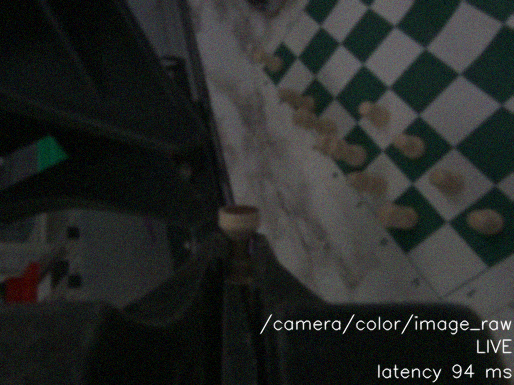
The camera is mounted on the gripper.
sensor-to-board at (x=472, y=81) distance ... 237mm.
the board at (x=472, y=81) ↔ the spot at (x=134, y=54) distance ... 224mm.
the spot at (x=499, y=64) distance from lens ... 226mm.
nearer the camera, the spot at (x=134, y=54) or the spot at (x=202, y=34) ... The spot at (x=134, y=54).
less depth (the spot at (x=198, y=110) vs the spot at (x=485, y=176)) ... The spot at (x=485, y=176).
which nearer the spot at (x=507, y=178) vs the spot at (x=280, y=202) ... The spot at (x=507, y=178).
